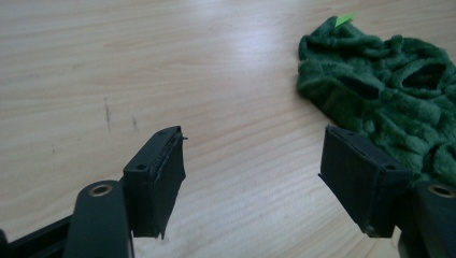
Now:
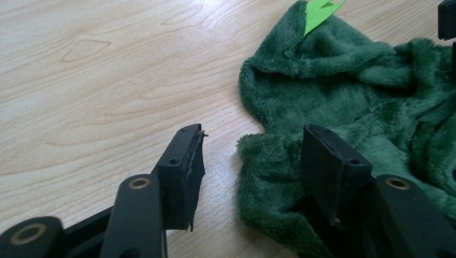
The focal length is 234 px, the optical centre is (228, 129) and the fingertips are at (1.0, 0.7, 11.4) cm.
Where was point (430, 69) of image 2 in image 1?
[399, 46]
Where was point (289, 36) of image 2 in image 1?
[327, 27]
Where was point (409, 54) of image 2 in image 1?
[389, 43]
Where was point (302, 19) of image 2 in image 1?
[334, 21]
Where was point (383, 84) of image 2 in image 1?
[375, 56]
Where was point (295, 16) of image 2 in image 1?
[330, 20]
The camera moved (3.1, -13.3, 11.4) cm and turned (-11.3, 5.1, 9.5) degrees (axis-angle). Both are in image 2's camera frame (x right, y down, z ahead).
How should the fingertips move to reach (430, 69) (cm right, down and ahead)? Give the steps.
In image 1: (399, 46)
Lens distortion: small
Corrected for the turn = (399, 46) rotated by (11.3, -5.1, -9.5) degrees = (365, -31)
Shift in y = -31 - 69 = -100 px
Pixels from centre = -31 - 129 = -160 px
Depth = (focal length * move down - pixels from centre * move ahead) / shift = (234 * (-13.3) - (-160) * 11.4) / (-100) = (-3112.2 - (-1824)) / (-100) = -1288.2 / (-100) = 12.9 cm
Right of the camera ~ 11.3 cm
Down from the camera ~ -3.3 cm
Offset = (right, down, depth) - fingertips = (11.3, -3.3, 12.9) - (1.0, 0.7, 11.4) = (10.3, -4.0, 1.5) cm
If I closed now, would that point be between the fingertips? no
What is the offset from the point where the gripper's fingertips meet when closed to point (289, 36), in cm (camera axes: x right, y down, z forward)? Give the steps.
In image 1: (327, 27)
Lens distortion: small
Corrected for the turn = (327, 27) rotated by (11.3, -5.1, -9.5) degrees = (290, -45)
Shift in y = -45 - 36 = -81 px
Pixels from centre = -45 - 129 = -174 px
Depth = (focal length * move down - pixels from centre * move ahead) / shift = (234 * (-13.3) - (-174) * 11.4) / (-81) = (-3112.2 - (-1983.6)) / (-81) = -1128.6 / (-81) = 13.9 cm
Right of the camera = (x - centre x) * depth / focal length = (289 - 228) * 13.9 / 234 = 3.6 cm
Down from the camera = (y - centre y) * depth / focal length = (36 - 129) * 13.9 / 234 = -5.5 cm
Offset = (right, down, depth) - fingertips = (3.6, -5.5, 13.9) - (1.0, 0.7, 11.4) = (2.6, -6.2, 2.5) cm
If I closed now, would that point be between the fingertips? no
